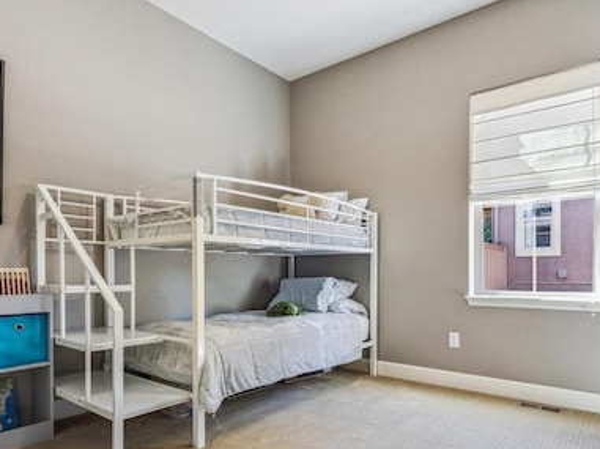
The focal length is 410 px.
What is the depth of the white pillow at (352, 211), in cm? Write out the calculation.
Edge pixels: (336, 219), (365, 219)
Real span: about 23.3 cm
Span in pixels = 365 - 336 = 29 px
Distance = focal length * real span / span in pixels = 410 * 23.3 / 29 = 329.4 cm
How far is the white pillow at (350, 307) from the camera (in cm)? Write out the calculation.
Edge pixels: (329, 306), (367, 311)
Real span: about 30.4 cm
Span in pixels = sqrt((367 - 329)^2 + (311 - 306)^2) = 38 px
Distance = focal length * real span / span in pixels = 410 * 30.4 / 38 = 328.0 cm
